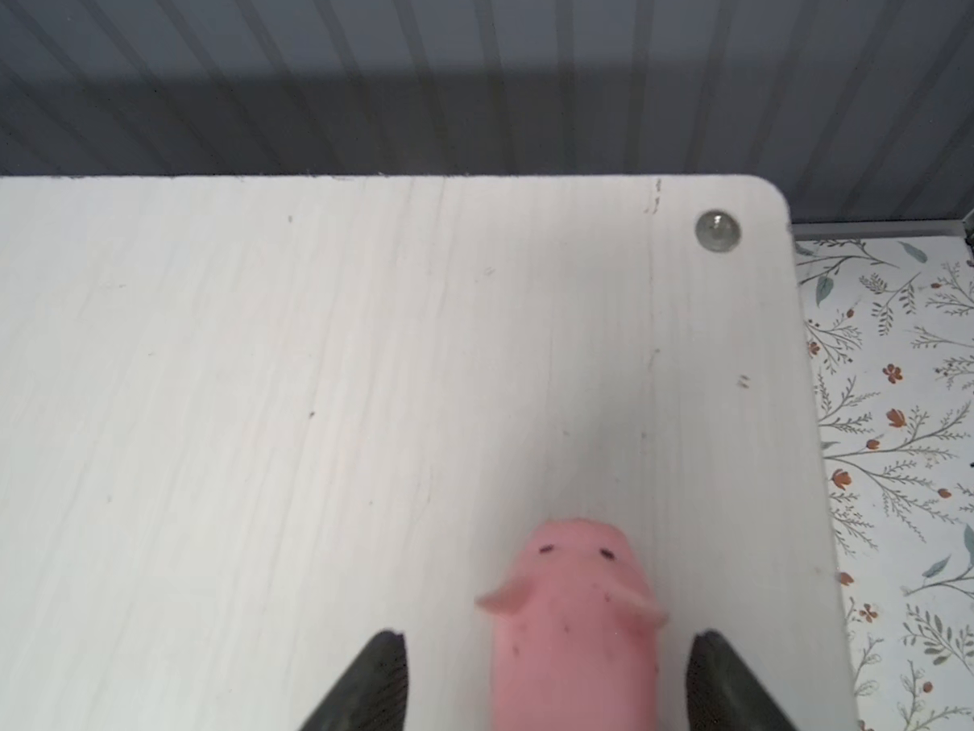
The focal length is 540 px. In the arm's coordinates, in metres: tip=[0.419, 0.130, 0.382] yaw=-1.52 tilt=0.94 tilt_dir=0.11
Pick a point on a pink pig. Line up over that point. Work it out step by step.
Pink pig: pixel (579, 616)
Going straight down, the gripper lands at: (543, 660)
Gap right in the picture: about 0.007 m
Gap up in the picture: about 0.007 m
Picture right, in the arm's axes = (cos(yaw), sin(yaw)) = (cos(-1.52), sin(-1.52)) = (0.051, -0.999)
Picture up, in the arm's axes = (-sin(yaw), cos(yaw)) = (0.999, 0.051)
Move = gap right * picture right + gap up * picture up = 0.007 * (0.051, -0.999) + 0.007 * (0.999, 0.051) = (0.007, -0.007) m
Target = tip + move = (0.419, 0.130) + (0.007, -0.007) = (0.426, 0.123) m
Length of the move = sqrt(0.007^2 + (-0.007)^2) = 0.010 m
Lined up already (within 0.02 m)? 0.010 < 0.02, so yes
